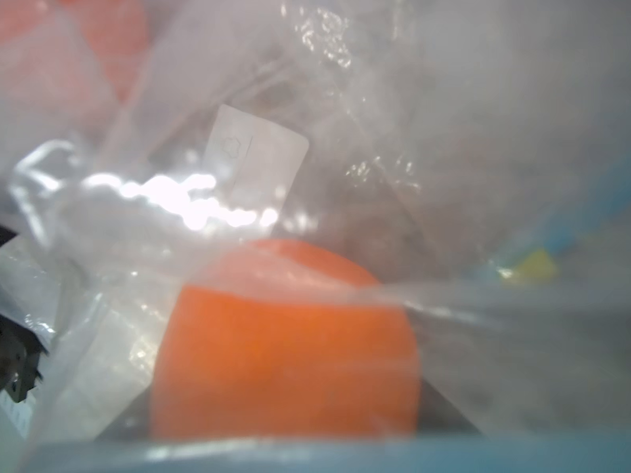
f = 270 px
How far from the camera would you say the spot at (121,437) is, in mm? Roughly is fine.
Estimated at 62 mm.
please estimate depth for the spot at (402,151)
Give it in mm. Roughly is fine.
I'd estimate 100 mm.
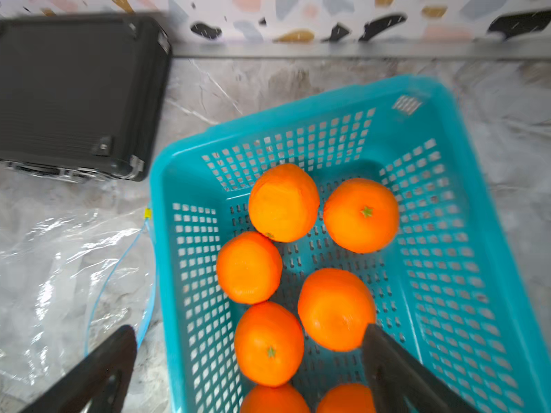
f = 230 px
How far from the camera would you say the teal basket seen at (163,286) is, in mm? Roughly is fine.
Estimated at 192 mm.
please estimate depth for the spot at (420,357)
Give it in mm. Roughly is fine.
I'd estimate 266 mm.
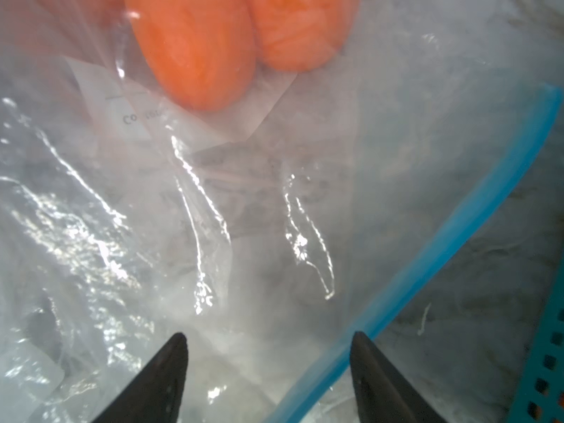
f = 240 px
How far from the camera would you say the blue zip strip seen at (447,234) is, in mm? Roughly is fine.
Estimated at 146 mm.
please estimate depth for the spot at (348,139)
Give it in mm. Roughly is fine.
I'd estimate 156 mm.
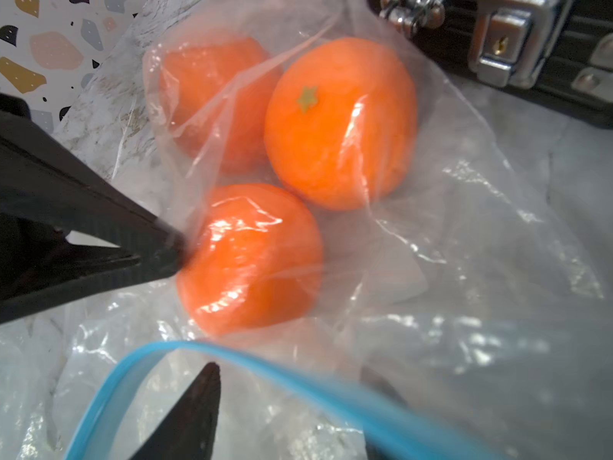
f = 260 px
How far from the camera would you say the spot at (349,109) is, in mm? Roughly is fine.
Estimated at 107 mm.
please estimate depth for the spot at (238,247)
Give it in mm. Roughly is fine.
I'd estimate 103 mm.
